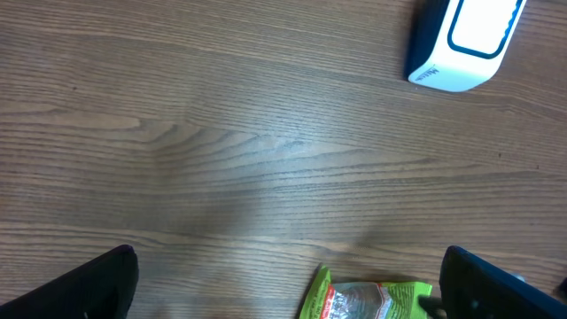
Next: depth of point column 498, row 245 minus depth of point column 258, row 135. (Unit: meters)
0.062 m behind.
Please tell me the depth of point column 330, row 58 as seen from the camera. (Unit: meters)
Depth: 0.362 m.
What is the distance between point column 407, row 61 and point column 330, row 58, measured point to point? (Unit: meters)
The distance is about 0.108 m.
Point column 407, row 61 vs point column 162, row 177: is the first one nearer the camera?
no
